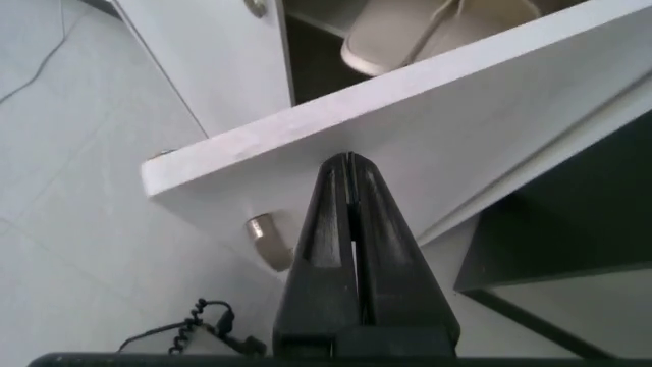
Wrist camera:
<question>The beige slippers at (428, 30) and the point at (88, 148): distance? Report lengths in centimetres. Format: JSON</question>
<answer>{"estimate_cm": 107.2}</answer>
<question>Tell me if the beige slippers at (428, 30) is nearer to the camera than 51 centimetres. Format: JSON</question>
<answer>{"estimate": true}</answer>
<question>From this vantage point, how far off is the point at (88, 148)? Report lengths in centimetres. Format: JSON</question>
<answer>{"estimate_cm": 102.2}</answer>
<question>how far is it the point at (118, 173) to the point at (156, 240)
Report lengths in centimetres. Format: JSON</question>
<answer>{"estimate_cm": 24.1}</answer>
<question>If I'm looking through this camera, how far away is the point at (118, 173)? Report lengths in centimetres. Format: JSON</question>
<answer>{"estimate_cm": 100.0}</answer>
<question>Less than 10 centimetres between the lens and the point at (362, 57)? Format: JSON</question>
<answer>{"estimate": false}</answer>
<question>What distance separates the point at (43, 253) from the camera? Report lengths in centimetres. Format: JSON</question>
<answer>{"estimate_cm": 95.8}</answer>
